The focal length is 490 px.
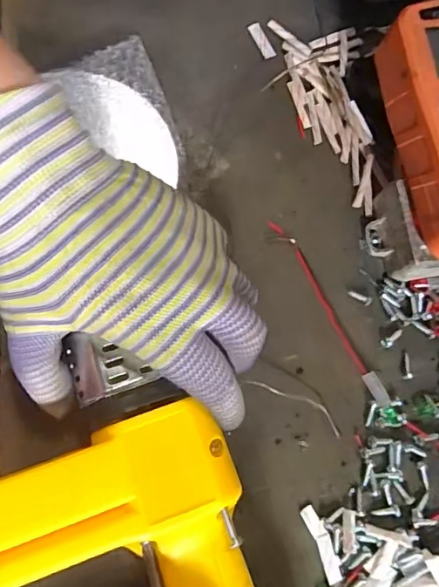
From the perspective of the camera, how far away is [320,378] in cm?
28.0

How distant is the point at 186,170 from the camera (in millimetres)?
289

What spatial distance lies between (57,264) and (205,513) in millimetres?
120

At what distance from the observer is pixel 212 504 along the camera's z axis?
0.679ft

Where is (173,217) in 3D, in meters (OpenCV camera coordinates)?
(-0.022, -0.034, 0.218)

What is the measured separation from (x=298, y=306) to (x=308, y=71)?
146mm

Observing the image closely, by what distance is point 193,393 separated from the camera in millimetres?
210

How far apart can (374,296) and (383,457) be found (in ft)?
0.29

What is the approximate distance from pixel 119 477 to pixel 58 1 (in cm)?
28.0

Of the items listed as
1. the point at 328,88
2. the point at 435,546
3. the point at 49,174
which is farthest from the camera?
the point at 328,88

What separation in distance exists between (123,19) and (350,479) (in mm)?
302

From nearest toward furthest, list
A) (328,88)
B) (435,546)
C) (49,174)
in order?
(49,174) → (435,546) → (328,88)

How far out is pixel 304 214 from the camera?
294 mm

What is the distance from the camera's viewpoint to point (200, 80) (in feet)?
0.99

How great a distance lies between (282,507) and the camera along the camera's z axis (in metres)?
0.26

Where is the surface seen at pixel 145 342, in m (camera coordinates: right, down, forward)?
(-0.031, 0.020, 0.199)

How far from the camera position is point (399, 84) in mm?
256

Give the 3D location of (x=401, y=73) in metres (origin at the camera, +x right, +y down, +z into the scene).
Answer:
(0.088, -0.109, 0.253)

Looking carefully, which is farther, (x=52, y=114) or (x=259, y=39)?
(x=259, y=39)

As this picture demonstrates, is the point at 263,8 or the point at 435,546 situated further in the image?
the point at 263,8

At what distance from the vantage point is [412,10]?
252 millimetres

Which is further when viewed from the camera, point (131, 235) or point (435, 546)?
point (435, 546)

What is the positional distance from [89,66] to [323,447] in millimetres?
249
